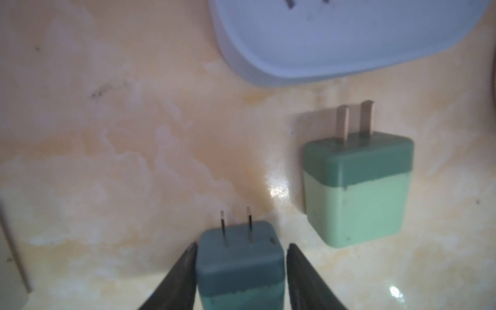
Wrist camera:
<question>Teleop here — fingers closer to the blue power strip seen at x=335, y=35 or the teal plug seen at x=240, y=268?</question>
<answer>The teal plug.</answer>
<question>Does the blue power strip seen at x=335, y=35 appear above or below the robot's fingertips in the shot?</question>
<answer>Above.</answer>
